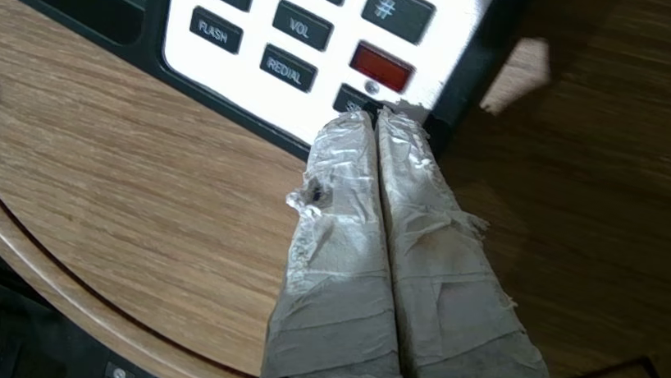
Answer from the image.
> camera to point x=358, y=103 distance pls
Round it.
Somewhere near 13 centimeters.
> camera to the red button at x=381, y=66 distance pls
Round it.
Somewhere near 12 centimeters.
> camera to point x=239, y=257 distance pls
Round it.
Somewhere near 20 centimeters.
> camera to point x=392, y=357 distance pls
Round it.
Somewhere near 7 centimeters.
